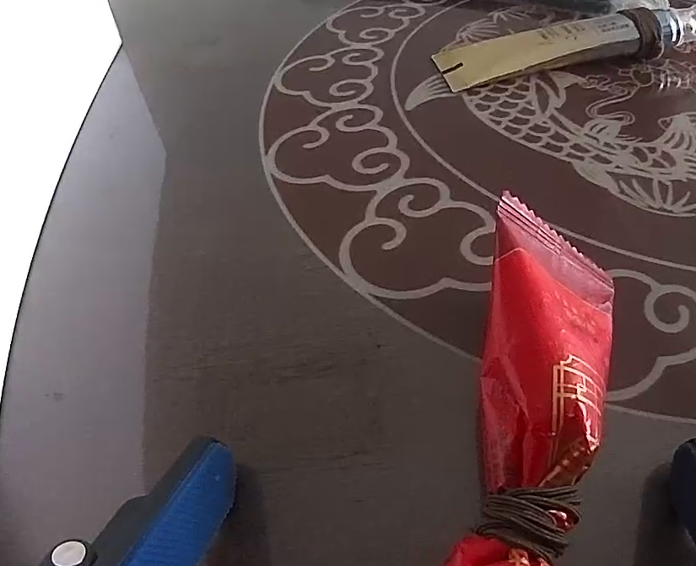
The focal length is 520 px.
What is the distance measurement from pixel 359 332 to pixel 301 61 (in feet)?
0.515

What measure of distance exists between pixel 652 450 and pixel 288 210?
131mm

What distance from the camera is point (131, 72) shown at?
0.880ft

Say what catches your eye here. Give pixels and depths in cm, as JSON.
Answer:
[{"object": "red packet", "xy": [531, 470], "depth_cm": 8.7}, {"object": "worktop", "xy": [294, 318], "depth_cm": 14.6}]

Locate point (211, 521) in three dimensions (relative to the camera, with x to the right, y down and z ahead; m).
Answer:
(-0.031, 0.050, 0.102)

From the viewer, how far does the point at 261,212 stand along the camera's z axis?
174 millimetres

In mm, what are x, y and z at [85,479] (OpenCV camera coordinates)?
(-76, 53, 126)

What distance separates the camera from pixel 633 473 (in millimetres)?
102

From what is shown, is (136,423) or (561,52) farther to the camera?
(561,52)

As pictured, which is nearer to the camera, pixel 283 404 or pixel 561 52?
pixel 283 404

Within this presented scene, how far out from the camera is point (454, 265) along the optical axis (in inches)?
5.80

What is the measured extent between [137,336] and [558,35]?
20.4 cm

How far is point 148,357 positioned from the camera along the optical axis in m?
0.146

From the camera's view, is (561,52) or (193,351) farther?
(561,52)

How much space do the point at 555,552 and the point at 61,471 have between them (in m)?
0.131

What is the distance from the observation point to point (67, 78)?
0.229m

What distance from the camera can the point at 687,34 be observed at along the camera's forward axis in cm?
19.0

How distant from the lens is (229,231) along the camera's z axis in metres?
0.171
